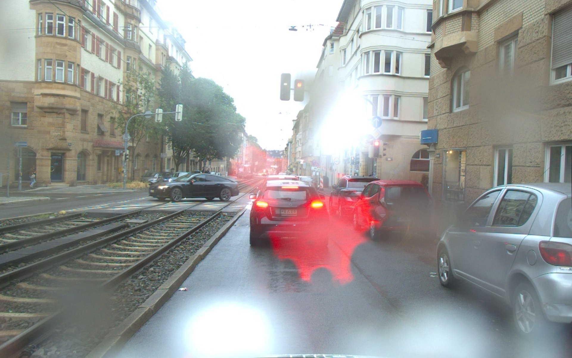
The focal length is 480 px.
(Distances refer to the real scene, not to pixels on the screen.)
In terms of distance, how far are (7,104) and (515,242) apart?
39744 mm

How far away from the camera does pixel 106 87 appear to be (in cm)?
4469

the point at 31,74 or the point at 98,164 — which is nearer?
the point at 31,74

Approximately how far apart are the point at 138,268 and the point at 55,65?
3318 centimetres

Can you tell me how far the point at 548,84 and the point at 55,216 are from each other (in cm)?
1549

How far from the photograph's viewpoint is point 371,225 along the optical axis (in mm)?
12448

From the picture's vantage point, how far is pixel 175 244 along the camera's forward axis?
10.7 meters

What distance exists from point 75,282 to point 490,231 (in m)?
5.95

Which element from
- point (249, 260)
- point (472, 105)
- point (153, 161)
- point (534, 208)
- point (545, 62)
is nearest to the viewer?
point (534, 208)

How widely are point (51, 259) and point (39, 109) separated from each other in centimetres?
3160

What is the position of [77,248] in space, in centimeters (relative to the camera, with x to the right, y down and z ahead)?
(-445, 143, 1005)

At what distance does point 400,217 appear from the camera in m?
11.8

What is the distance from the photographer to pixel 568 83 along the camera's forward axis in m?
11.6

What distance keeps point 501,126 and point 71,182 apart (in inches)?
1312

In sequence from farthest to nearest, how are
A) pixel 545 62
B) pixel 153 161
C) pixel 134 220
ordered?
pixel 153 161 → pixel 134 220 → pixel 545 62

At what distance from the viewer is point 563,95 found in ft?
38.6

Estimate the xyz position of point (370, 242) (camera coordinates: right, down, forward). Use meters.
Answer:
(1.94, 1.53, 11.72)

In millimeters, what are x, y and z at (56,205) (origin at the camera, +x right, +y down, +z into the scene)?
(-9910, 1189, 20319)

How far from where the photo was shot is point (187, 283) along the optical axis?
6915 millimetres

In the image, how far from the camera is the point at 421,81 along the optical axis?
37.2 meters

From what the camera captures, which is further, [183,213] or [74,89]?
[74,89]

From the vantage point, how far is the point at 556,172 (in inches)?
498

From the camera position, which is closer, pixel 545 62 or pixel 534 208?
pixel 534 208
